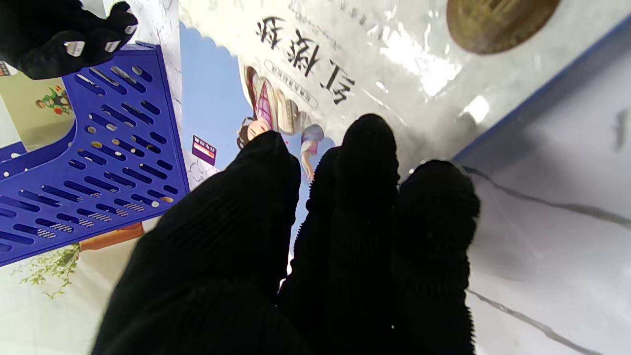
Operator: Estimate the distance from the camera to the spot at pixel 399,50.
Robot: I'd say 102 mm.
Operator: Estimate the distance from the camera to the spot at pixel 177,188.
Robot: I'd say 468 mm.
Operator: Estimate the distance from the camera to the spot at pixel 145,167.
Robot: I'd say 426 mm.
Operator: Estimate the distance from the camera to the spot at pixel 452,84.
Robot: I'd say 90 mm.
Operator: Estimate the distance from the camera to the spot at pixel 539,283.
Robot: I'd say 86 mm.
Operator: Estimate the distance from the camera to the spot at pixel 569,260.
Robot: I'd say 78 mm.
